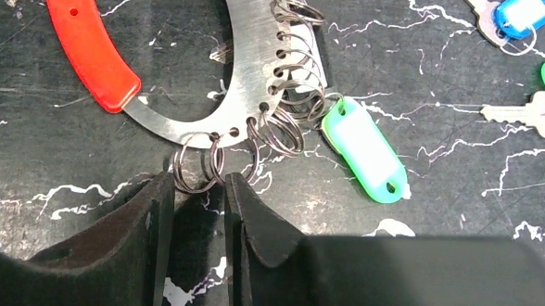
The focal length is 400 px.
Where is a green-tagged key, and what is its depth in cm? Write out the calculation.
Position in the image: (351, 133)
Opposite edges: (333, 107), (400, 197)
Size in pixels = sqrt((400 - 333)**2 + (197 - 107)**2) = 112 px
True size ~ 4.8 cm
Distance from the camera = focal length * true size / size in pixels = 400 * 4.8 / 112 = 17.1 cm
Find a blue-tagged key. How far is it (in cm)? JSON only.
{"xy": [526, 10], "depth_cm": 21.5}
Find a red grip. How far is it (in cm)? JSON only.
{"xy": [111, 82], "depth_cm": 15.0}
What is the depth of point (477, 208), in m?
0.187
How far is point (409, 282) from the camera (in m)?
0.031
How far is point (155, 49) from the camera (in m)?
0.163
